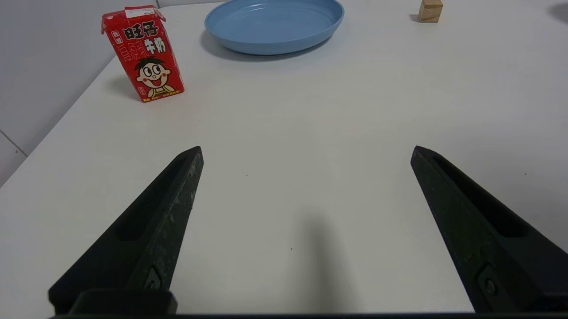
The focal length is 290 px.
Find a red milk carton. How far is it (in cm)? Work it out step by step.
Location: (144, 55)
Endpoints: (119, 59), (171, 45)
Apparent span = sqrt((171 - 119)^2 + (59 - 45)^2) = 54 px
Actual span: about 5.2 cm
Depth = focal length * actual span / apparent span = 290 * 5.2 / 54 = 27.9 cm
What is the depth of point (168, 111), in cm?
30.7
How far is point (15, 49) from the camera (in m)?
0.276
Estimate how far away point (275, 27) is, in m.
0.433
